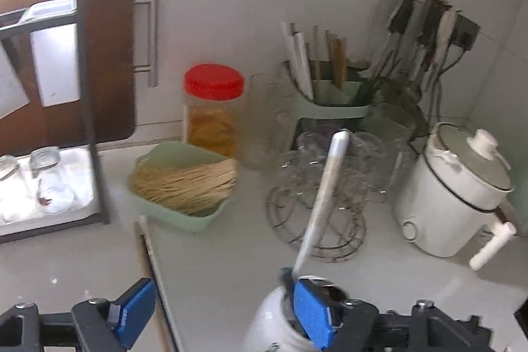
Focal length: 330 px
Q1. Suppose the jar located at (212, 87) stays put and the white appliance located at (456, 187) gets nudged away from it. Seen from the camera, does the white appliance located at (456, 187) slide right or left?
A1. right

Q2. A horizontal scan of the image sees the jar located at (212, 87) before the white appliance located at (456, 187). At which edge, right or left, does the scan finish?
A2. right

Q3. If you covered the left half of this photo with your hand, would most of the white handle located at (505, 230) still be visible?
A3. yes

